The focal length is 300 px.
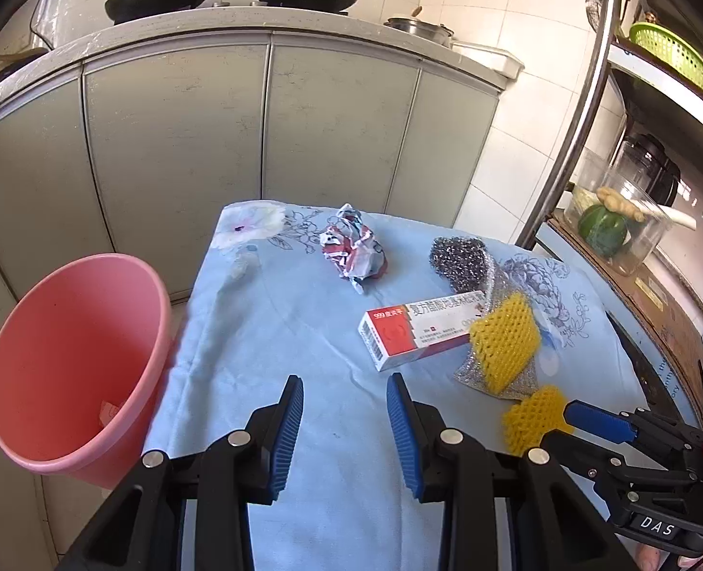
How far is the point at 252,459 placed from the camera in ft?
0.223

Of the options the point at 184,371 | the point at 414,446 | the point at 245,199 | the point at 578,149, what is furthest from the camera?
the point at 245,199

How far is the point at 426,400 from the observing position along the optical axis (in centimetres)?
19.7

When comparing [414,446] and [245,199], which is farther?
[245,199]

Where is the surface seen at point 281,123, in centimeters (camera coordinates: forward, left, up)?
(58.9, 15.6, 37.4)

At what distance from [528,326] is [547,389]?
5.7 centimetres

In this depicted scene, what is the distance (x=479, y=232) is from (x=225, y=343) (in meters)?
1.089

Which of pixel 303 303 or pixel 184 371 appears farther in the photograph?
pixel 303 303

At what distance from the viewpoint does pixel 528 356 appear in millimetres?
209

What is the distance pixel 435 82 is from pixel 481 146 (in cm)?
35.6

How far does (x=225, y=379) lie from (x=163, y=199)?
0.577 m

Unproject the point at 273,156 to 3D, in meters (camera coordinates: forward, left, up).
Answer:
(0.639, 0.182, 0.309)

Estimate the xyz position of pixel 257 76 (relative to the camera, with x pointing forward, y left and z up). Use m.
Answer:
(0.485, 0.192, 0.445)

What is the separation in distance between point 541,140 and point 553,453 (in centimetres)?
97.1

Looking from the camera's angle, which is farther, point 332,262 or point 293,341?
point 332,262

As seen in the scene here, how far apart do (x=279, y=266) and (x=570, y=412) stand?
0.893ft

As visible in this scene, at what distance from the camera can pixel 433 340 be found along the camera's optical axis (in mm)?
210

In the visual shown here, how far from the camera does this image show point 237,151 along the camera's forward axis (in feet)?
1.922

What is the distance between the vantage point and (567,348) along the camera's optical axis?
10.45 inches

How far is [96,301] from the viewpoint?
24.1cm

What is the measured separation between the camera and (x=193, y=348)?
0.183 metres

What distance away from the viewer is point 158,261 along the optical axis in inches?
25.41

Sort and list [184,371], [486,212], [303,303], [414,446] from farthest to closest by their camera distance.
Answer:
[486,212], [303,303], [184,371], [414,446]
